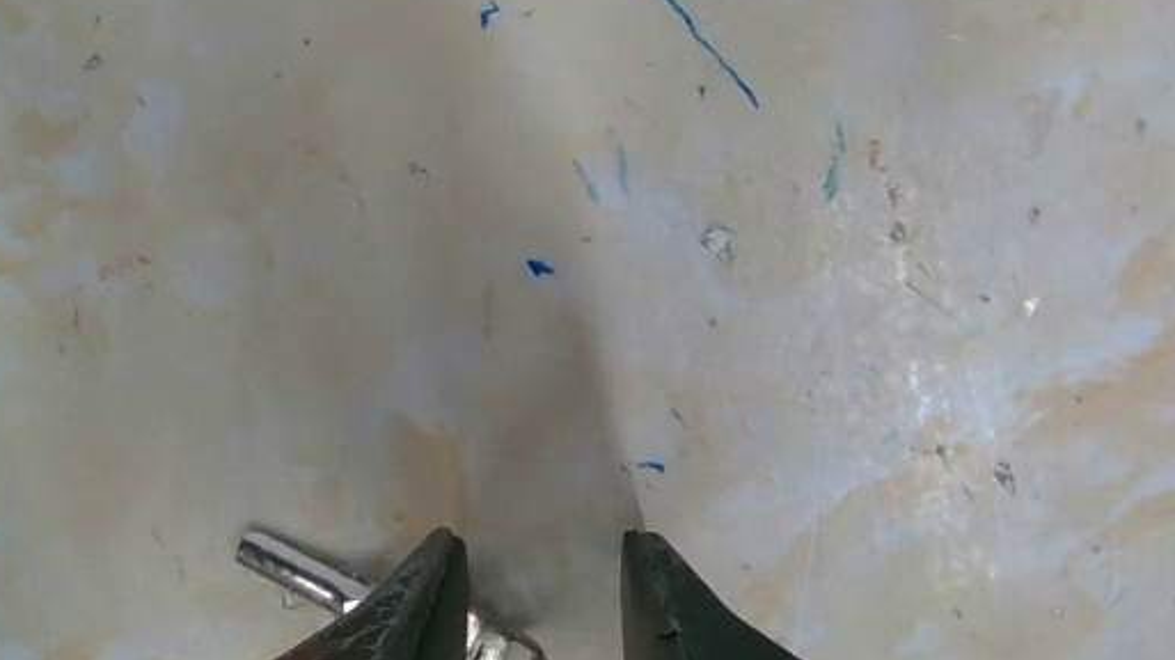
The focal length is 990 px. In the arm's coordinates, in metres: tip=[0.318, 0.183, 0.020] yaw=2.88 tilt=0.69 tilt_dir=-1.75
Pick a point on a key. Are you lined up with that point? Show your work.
Key: pixel (289, 564)
Spot straight below the gripper: (549, 540)
Offset right in the image ≈ -0.040 m
Offset up in the image ≈ -0.005 m
Image right, in the arm's axes = (cos(yaw), sin(yaw)) = (cos(2.88), sin(2.88)) = (-0.966, 0.259)
Image up, in the arm's axes = (-sin(yaw), cos(yaw)) = (-0.259, -0.966)
Move = offset right * image right + offset up * image up = -0.040 * (-0.966, 0.259) + (-0.005) * (-0.259, -0.966) = (0.040, -0.006) m
New position = tip + move = (0.318, 0.183) + (0.040, -0.006) = (0.358, 0.177) m
Length of the move = sqrt(0.040^2 + (-0.006)^2) = 0.040 m
Lined up (within 0.02 m)? 0.040 >= 0.02, so no
